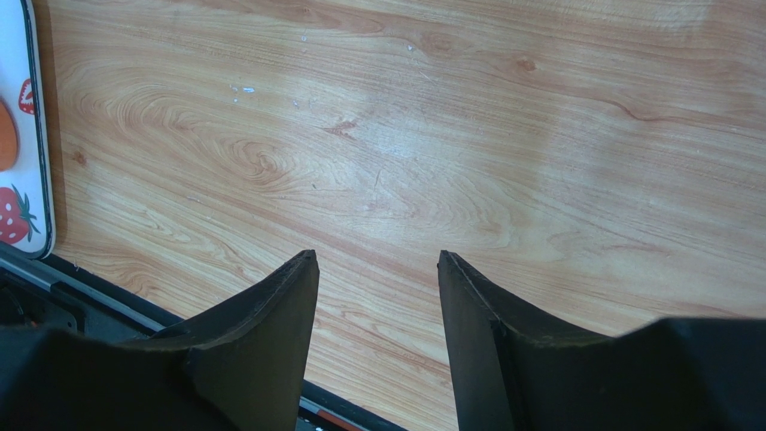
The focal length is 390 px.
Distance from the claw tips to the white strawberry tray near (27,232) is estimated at 17 in.
